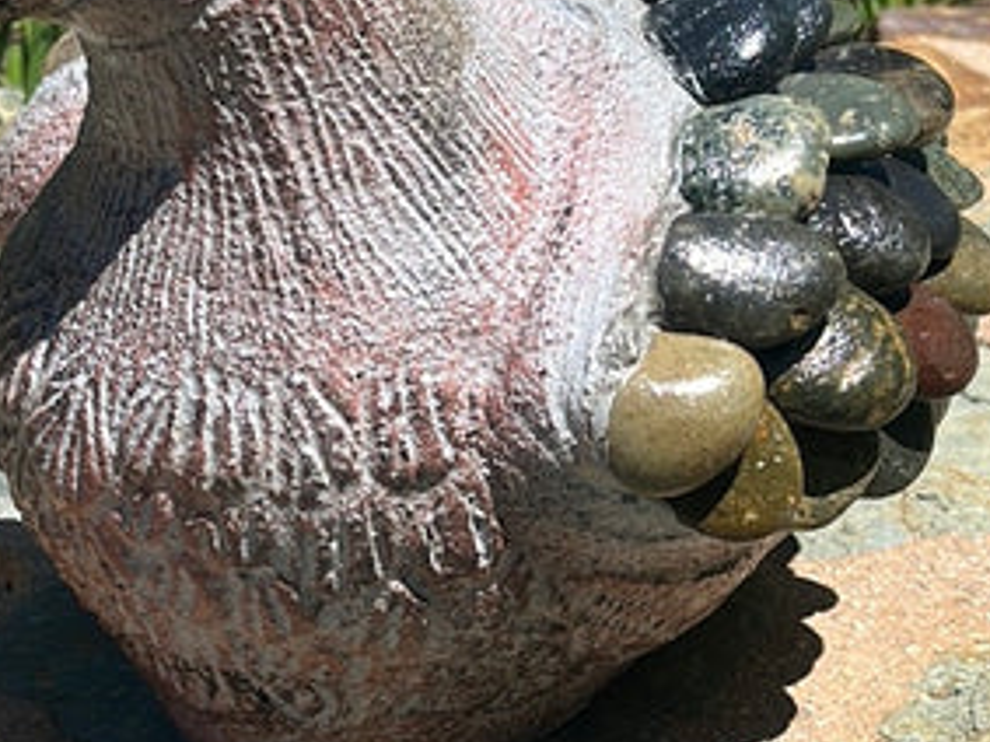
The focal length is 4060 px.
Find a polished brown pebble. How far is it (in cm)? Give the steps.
Pixel: (683, 414)
Endpoints: (624, 484), (739, 348)
Apparent size = sqrt((739 - 624)^2 + (484 - 348)^2) = 178 px
Actual size: about 4.4 cm
Distance from the camera = focal length * actual size / apparent size = 4060 * 4.4 / 178 = 100.4 cm
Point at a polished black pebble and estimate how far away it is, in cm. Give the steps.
Pixel: (746, 278)
Endpoints: (659, 271), (844, 285)
Apparent size = sqrt((844 - 659)^2 + (285 - 271)^2) = 186 px
Actual size: about 4.6 cm
Distance from the camera = focal length * actual size / apparent size = 4060 * 4.6 / 186 = 100.4 cm
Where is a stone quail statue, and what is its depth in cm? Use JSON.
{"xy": [425, 246], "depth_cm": 101.0}
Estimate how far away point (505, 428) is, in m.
1.000
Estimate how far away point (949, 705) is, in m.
1.116
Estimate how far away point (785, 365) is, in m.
1.019
